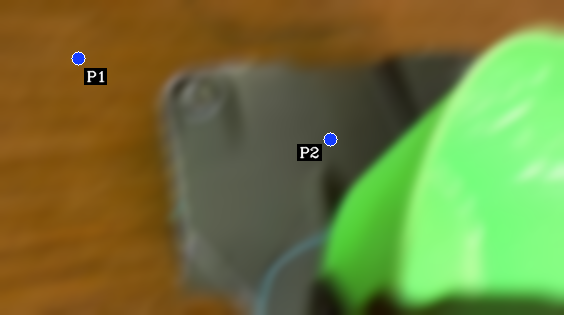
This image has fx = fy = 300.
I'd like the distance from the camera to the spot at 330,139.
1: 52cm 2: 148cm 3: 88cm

1: 52cm

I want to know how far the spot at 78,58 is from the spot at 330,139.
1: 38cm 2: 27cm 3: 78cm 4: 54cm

4: 54cm

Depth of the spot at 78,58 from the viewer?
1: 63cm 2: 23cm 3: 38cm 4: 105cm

1: 63cm

